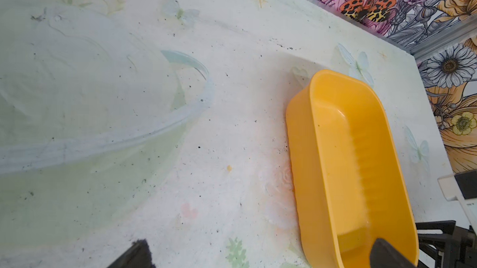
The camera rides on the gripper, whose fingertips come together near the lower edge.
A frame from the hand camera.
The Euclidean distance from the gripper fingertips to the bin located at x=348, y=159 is 12.1 inches.
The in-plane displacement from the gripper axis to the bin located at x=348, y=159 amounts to 5.7 inches to the right and 4.7 inches down.
